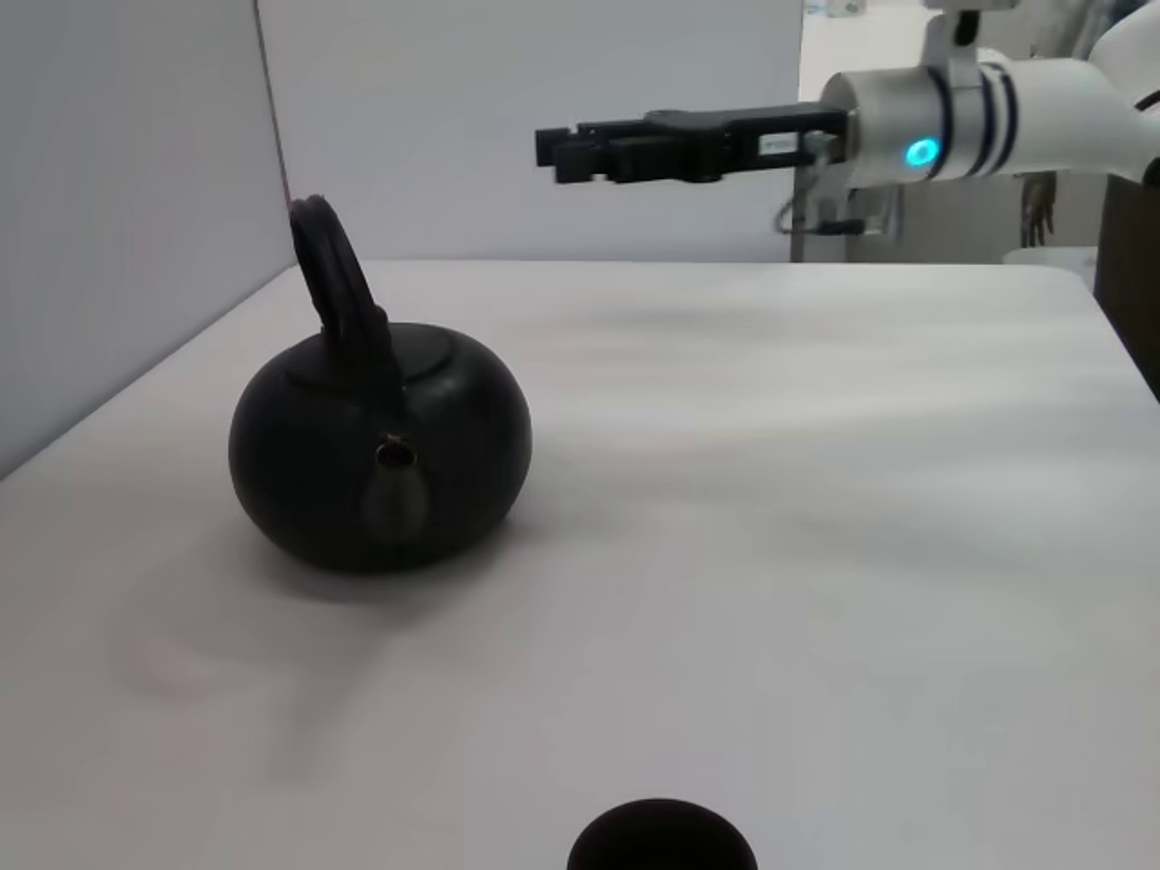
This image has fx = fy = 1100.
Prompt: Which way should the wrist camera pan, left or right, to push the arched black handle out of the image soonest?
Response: right

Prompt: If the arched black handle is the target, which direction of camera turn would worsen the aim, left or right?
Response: right

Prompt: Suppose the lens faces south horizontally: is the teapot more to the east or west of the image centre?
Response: east

